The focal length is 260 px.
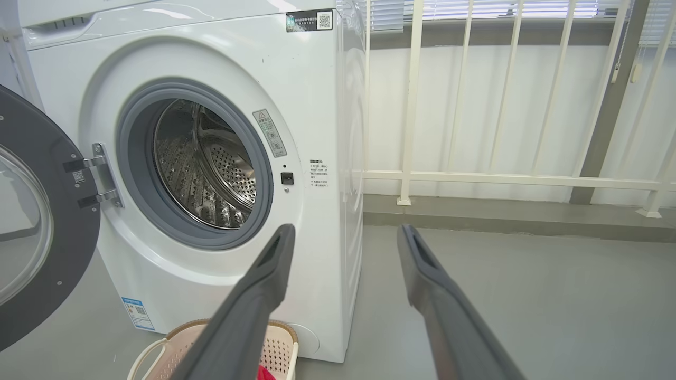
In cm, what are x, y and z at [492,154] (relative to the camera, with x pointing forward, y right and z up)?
(114.9, 70.8, 15.3)

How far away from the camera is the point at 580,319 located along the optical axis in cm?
66.5

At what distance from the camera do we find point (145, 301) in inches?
24.88

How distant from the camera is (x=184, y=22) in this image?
0.386 metres

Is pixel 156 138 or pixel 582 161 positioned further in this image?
pixel 582 161

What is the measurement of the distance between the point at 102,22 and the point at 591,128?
1.576 m

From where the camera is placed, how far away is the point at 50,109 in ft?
1.579

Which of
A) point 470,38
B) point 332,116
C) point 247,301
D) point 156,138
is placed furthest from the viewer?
point 470,38

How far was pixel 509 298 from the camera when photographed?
0.758 metres

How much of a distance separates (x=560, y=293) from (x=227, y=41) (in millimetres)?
1079

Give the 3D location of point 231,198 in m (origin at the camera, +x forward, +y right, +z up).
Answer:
(0.835, -0.331, -0.032)

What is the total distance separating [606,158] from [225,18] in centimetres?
155.1

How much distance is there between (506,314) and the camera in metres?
0.704

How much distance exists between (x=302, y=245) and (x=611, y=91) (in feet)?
4.569

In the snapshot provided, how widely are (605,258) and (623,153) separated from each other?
1.733 feet

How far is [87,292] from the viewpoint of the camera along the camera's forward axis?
33.85 inches

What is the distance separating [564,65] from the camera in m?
1.019

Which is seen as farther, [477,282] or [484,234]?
[484,234]

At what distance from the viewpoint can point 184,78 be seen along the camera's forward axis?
1.401 feet

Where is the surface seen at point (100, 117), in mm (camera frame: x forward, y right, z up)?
(487, -452, 137)

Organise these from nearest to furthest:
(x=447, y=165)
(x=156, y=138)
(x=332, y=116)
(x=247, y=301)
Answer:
(x=247, y=301) < (x=332, y=116) < (x=156, y=138) < (x=447, y=165)

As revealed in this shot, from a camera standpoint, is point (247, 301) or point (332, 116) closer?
point (247, 301)

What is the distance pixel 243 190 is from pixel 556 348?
3.111ft
